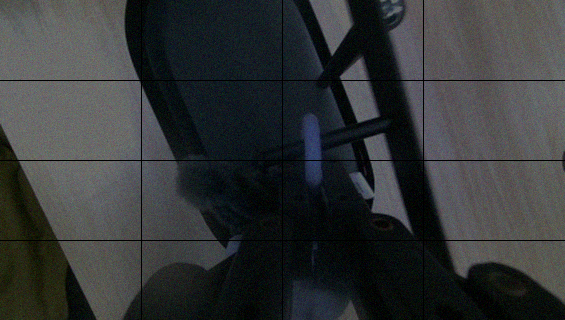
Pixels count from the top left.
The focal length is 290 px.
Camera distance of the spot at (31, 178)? 28.7cm
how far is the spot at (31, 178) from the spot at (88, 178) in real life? 5.9cm
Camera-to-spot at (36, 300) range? 36.6cm
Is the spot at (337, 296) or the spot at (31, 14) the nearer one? the spot at (337, 296)
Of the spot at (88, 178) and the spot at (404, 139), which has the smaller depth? the spot at (404, 139)
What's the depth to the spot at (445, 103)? 26.2cm
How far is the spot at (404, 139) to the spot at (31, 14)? 34.3cm
